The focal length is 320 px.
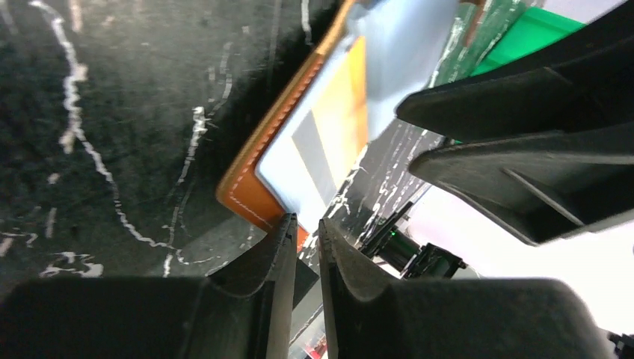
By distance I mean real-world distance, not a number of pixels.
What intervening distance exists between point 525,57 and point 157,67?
15.6 cm

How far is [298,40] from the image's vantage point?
0.109 m

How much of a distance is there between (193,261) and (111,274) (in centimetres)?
3.7

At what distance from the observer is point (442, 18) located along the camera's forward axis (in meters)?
0.156

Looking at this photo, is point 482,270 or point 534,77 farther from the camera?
point 482,270

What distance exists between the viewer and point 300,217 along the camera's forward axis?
0.157m

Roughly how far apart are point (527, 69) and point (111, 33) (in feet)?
0.519

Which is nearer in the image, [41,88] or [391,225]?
[41,88]

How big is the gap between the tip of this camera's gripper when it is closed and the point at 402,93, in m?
0.090

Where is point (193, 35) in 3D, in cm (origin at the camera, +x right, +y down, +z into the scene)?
(-2.9, -3.6, 7.8)

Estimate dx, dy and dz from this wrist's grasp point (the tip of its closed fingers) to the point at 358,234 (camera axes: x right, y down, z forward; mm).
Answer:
(62, 48, 262)

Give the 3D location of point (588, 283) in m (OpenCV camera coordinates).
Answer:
(0.590, 0.214, 0.678)

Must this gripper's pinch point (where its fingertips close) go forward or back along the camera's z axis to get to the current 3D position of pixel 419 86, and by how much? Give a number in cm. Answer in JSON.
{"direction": "forward", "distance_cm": 4.3}

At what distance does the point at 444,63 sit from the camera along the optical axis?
26.0 cm

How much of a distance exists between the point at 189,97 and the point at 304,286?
0.613 ft

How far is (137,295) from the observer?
0.105ft

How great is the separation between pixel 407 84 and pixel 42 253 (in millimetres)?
168

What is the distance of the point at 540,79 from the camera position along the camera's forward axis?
0.142 meters

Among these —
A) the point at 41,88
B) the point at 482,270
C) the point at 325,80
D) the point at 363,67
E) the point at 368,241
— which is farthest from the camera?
the point at 482,270

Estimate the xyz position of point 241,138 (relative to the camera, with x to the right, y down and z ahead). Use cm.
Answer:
(-2.5, -1.6, 11.6)

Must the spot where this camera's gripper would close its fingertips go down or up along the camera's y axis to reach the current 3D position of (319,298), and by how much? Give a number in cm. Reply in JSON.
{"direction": "down", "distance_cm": 8.5}

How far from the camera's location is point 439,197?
32.68 inches

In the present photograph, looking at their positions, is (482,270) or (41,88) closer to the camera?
(41,88)

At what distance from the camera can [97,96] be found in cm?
6.9

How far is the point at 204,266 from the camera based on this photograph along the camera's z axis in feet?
0.494

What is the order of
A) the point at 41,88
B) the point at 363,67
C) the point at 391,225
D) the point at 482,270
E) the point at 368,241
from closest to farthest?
the point at 41,88
the point at 363,67
the point at 368,241
the point at 391,225
the point at 482,270
